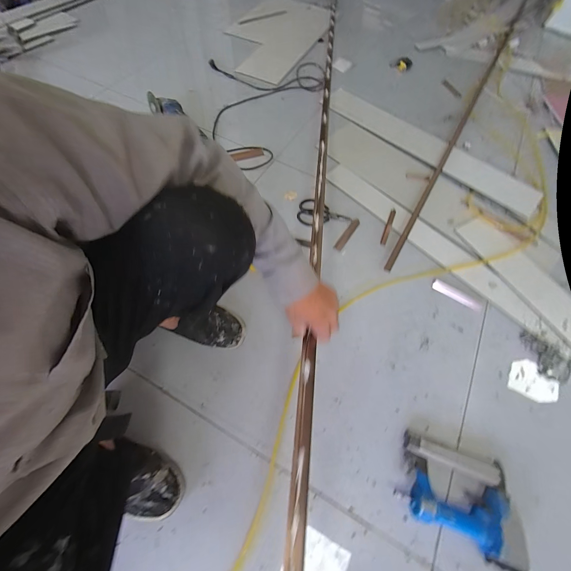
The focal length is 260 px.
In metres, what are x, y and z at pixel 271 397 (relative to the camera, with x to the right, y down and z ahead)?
(-0.033, 0.254, 0.593)

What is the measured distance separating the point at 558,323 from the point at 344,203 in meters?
0.634

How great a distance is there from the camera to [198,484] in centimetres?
51.4

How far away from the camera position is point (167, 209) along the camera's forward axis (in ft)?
0.858

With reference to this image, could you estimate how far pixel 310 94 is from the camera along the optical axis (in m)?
1.072

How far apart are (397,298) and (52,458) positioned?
69.8cm

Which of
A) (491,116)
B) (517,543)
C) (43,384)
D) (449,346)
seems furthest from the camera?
(491,116)

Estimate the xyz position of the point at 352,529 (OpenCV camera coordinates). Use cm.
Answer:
(12.6, 46.2, 49.5)

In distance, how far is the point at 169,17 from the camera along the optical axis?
132.2 cm

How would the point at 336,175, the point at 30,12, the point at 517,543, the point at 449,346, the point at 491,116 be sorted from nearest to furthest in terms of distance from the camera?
1. the point at 517,543
2. the point at 449,346
3. the point at 336,175
4. the point at 491,116
5. the point at 30,12

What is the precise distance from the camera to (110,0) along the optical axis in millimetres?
1265

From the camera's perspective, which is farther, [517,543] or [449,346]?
[449,346]

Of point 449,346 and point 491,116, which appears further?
point 491,116

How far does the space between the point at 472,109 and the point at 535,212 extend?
51.7 centimetres

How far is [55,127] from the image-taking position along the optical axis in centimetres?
18.6

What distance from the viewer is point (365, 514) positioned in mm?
506

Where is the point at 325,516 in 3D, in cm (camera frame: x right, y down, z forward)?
(7.7, 44.3, 50.2)

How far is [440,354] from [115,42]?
1.916m

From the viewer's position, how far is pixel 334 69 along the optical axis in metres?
1.150

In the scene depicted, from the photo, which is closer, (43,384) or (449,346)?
(43,384)

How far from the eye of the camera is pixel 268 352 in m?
0.641

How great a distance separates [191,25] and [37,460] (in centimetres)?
186.2

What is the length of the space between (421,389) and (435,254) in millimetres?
380
